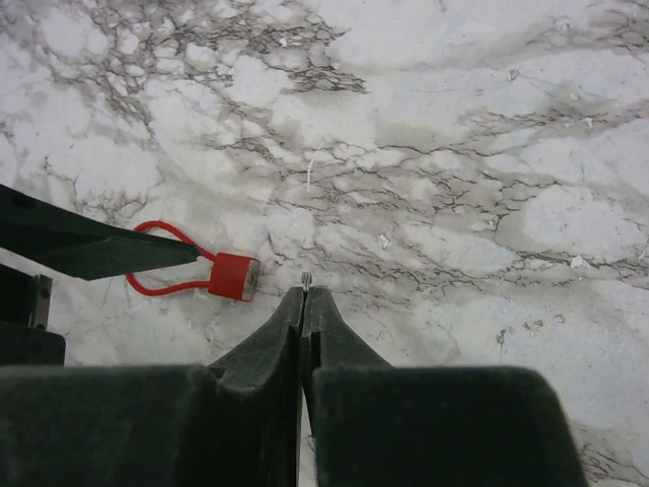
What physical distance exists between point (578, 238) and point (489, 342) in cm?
8.5

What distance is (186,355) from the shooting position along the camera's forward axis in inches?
12.83

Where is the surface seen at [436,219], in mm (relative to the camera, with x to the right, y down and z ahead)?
(76, -18, 276)

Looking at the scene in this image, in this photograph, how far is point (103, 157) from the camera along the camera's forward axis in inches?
15.10

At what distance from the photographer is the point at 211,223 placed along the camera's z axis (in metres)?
0.334

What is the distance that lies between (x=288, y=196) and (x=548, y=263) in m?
0.188

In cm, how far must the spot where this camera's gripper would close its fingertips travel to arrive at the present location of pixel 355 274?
14.3

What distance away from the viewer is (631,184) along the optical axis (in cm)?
24.2

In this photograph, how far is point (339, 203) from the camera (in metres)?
0.300

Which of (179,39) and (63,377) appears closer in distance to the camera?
(63,377)

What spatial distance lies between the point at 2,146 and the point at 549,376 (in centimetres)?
56.2

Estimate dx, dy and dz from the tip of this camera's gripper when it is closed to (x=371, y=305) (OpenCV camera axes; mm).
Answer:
(39, 24, 133)

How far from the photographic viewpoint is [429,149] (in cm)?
28.4

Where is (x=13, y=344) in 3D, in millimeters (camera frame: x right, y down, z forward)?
(-141, 45, 178)

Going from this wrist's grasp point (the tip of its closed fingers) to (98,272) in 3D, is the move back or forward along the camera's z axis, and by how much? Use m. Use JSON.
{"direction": "forward", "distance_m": 0.062}

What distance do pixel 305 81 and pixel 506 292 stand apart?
0.221 m

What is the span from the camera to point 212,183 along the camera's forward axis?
339mm

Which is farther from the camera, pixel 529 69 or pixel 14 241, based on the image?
pixel 529 69

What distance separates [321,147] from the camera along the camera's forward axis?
311mm

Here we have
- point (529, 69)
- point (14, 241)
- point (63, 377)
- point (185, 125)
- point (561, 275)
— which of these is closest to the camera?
point (63, 377)

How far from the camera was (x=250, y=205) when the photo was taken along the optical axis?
1.063 ft

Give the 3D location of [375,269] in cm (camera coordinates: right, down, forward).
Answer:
(3.5, 1.7, 28.5)

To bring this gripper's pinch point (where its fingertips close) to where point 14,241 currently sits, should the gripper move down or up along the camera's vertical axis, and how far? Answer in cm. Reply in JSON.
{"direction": "up", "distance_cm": 2.0}

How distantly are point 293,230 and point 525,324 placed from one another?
0.173 m

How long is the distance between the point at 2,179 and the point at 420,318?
460 millimetres

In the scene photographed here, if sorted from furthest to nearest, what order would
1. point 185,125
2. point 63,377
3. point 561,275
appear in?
point 185,125 → point 561,275 → point 63,377

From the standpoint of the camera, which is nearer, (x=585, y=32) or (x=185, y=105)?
(x=585, y=32)
